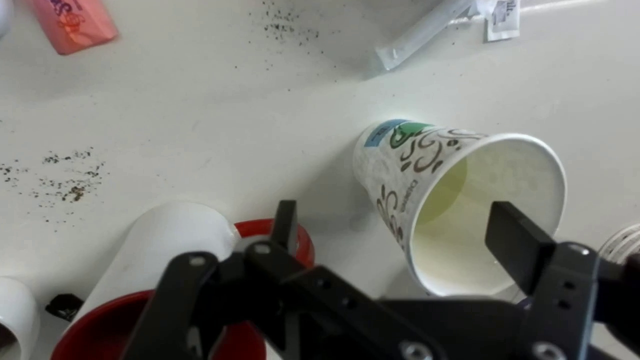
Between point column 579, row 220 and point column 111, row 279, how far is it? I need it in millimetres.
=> I get 398 millimetres.
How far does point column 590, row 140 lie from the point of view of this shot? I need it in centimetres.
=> Its depth is about 32.7 centimetres.
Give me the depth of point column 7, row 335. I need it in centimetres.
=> Its depth is about 22.7 centimetres.
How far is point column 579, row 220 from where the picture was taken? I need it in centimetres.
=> Depth: 36.0 centimetres.
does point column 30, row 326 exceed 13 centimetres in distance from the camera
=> yes
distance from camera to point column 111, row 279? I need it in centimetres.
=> The depth is 16.8 centimetres.
